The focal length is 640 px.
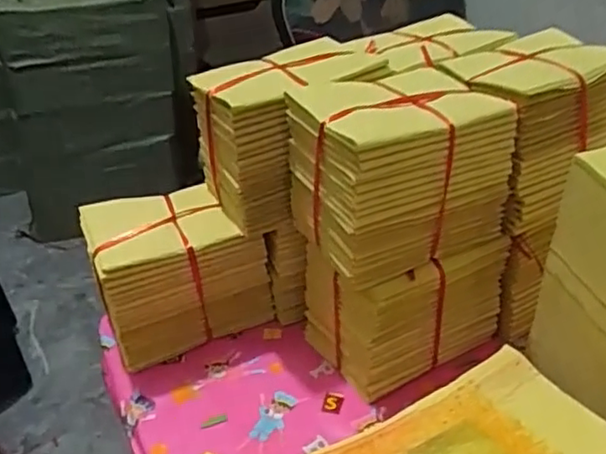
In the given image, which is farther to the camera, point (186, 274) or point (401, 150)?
point (186, 274)

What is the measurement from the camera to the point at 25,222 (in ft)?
7.669

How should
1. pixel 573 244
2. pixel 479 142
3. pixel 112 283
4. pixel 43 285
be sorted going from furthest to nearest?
pixel 43 285
pixel 112 283
pixel 479 142
pixel 573 244

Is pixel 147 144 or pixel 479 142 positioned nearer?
pixel 479 142

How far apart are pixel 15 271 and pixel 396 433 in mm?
2074

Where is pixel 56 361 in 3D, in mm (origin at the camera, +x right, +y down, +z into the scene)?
(-691, 377, 1807)

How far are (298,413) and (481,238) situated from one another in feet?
0.778

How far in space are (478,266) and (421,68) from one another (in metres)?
0.193

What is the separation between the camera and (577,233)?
45.4 centimetres

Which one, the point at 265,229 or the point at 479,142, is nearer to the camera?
the point at 479,142

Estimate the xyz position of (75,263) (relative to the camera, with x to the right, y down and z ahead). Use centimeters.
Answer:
(-76.1, 12.2, 214.9)

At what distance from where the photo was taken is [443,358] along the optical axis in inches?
25.05

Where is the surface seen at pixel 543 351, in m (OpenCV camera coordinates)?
(0.200, 0.103, 0.523)

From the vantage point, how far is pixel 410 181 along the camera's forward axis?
500mm

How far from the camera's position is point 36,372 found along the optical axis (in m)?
1.768

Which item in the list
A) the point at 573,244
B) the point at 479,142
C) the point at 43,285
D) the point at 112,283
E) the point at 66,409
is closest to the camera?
the point at 573,244

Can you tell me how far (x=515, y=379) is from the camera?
1.572ft

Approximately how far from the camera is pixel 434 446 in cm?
44.1

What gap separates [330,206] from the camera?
1.761 feet

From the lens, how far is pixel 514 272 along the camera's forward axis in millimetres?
620

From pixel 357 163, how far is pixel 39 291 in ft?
6.125

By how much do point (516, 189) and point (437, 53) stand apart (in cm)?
16.6

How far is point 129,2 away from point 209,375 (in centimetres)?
164.1
